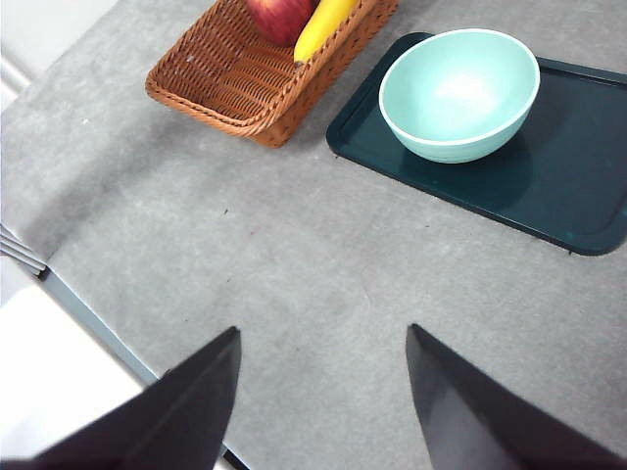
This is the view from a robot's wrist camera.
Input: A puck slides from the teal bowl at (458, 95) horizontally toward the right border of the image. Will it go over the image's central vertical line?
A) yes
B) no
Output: B
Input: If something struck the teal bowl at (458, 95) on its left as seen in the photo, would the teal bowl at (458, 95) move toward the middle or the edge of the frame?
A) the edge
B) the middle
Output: A
